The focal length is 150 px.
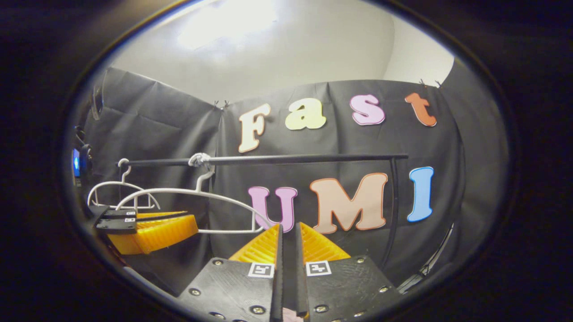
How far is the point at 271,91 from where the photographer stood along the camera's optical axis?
41.24 inches

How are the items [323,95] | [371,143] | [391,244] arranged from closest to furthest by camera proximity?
1. [391,244]
2. [371,143]
3. [323,95]

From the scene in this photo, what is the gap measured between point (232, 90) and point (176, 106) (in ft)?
1.913

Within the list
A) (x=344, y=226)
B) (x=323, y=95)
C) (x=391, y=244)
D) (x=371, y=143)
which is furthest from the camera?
(x=323, y=95)

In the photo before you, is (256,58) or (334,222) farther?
(256,58)

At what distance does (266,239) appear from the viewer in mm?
107

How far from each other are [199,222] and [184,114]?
0.812 meters

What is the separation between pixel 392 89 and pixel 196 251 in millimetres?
1753

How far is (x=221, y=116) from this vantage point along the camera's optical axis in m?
1.097

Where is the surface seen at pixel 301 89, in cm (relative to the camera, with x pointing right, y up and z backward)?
(9.3, 60.7, -88.4)

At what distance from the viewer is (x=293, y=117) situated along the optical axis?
815mm

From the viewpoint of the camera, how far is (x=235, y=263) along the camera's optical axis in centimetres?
6.1

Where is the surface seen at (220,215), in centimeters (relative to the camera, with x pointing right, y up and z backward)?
(-42.0, -35.8, -76.2)

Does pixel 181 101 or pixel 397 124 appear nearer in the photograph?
pixel 397 124

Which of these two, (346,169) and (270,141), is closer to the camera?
(346,169)

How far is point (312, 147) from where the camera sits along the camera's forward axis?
714mm

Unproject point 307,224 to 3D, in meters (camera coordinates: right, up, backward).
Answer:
(0.093, -0.320, -0.613)

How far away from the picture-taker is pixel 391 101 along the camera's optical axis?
2.084 feet

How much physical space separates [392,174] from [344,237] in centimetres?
42.8

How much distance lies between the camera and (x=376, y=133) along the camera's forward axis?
2.050 ft

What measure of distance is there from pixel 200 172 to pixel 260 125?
0.525m

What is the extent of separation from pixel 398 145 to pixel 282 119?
0.694 m

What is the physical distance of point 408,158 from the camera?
521 mm
